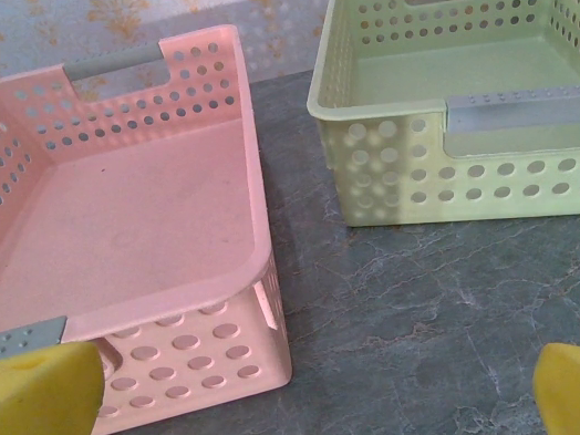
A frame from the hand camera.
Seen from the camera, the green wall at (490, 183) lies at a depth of 220 mm.
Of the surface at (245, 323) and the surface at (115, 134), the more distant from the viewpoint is the surface at (115, 134).
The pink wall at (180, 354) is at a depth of 156 mm.
